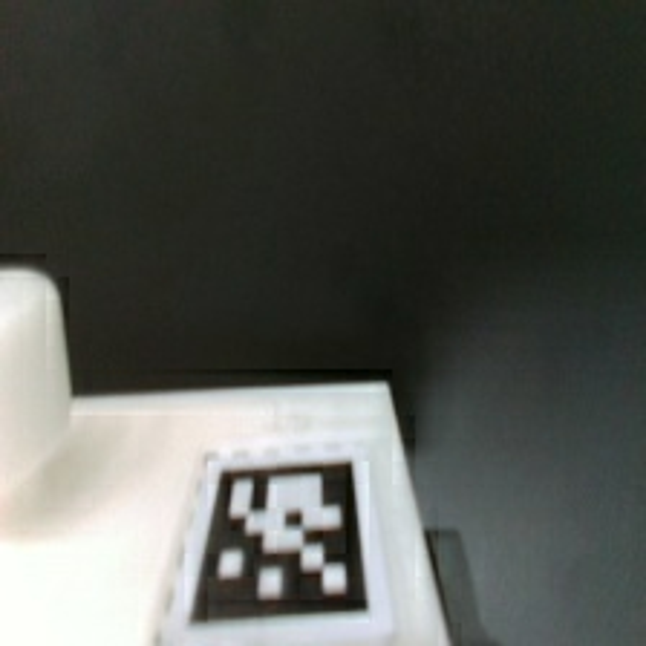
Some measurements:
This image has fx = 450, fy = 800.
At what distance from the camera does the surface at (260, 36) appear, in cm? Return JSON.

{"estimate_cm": 9}

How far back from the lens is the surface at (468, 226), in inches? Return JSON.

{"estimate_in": 4}

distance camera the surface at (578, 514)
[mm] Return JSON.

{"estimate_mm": 102}

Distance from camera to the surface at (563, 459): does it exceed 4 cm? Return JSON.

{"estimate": true}

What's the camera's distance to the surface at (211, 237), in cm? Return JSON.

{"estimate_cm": 9}

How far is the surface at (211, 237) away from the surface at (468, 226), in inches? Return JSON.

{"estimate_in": 2}

